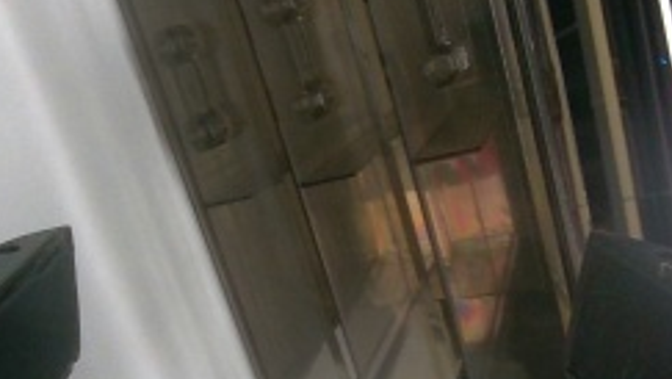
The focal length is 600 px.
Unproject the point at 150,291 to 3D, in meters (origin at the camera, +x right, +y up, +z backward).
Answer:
(-0.053, -0.029, -0.166)

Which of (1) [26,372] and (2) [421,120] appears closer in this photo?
(1) [26,372]

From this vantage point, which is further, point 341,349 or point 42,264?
point 341,349

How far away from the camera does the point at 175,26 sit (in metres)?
0.170

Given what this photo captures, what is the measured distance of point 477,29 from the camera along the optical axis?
0.146 meters

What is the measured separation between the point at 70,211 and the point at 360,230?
0.261 ft

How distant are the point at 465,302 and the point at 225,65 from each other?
0.095 meters

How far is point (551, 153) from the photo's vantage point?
15.0 cm

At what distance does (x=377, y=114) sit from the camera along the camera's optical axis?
16.1 centimetres

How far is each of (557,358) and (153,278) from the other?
0.114 metres

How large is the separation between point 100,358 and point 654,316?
0.121m

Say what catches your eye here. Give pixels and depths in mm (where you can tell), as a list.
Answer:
- clear bar handle (427,9)
- drawer box (341,172): 170 mm

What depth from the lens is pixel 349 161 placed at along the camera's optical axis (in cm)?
16.8

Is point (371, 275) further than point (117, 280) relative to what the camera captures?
Yes

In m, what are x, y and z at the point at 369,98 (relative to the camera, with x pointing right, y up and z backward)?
(0.008, 0.024, -0.161)

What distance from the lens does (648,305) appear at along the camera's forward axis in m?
0.084

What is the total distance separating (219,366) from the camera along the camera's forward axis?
18.8cm

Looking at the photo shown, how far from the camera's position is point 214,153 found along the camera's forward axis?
180 mm
